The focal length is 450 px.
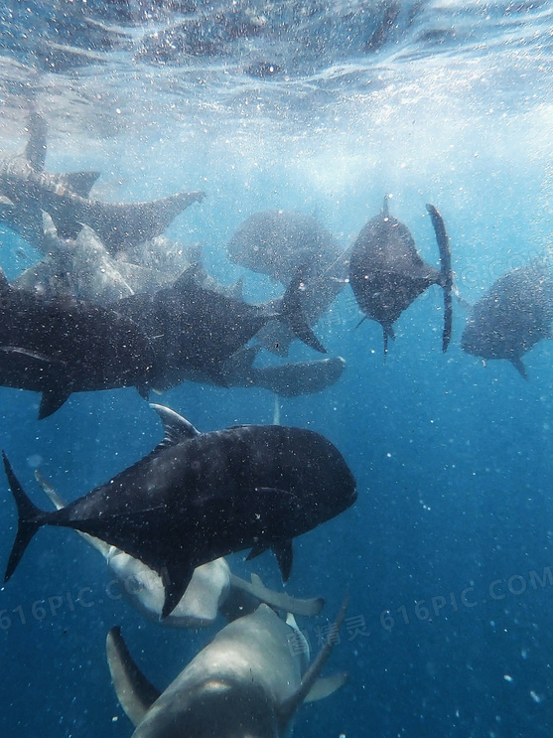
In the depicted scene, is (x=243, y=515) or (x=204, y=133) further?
(x=204, y=133)

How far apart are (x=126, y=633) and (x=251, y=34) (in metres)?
16.6

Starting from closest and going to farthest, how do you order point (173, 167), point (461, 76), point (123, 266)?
point (123, 266) < point (461, 76) < point (173, 167)

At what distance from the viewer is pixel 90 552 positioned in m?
10.7

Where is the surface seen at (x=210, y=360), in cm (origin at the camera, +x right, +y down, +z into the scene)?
(-101, -16, 664)

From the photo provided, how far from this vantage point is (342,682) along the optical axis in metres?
6.23

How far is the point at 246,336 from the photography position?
683cm

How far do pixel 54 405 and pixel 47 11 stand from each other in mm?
12710

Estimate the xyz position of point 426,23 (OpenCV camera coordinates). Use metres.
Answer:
(4.71, -11.00, 13.72)

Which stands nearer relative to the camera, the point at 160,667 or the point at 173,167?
the point at 160,667

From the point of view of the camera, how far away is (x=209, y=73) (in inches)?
647

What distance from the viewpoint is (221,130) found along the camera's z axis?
83.0ft

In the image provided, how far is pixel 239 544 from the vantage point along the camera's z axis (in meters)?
3.74

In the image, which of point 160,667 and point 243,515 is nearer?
point 243,515

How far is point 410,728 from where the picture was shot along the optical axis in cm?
903

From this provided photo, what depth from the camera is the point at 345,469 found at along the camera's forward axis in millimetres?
4065

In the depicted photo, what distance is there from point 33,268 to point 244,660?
8456 mm

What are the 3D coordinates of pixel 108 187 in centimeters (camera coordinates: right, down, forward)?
(-1333, -1444, 3329)

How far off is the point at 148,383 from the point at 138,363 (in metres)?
0.52

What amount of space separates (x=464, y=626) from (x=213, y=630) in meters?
5.76

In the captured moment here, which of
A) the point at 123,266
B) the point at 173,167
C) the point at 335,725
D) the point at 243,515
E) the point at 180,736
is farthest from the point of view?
the point at 173,167

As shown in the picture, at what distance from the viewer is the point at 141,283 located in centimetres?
1119

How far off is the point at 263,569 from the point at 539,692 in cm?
608
